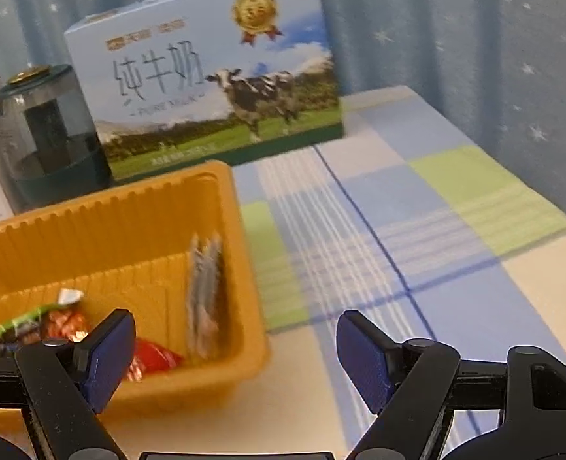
> Quick sanity check: the spot at column 14, row 332 more than 80 cm out from the camera?
no
> Where along the depth axis is the spot at column 553, row 195, counting from the camera? (in cm) Leave out the unit.
77.7
> What's the distance to the spot at column 268, row 287 from the camera position? (in cm) Leave out the unit.
37.7
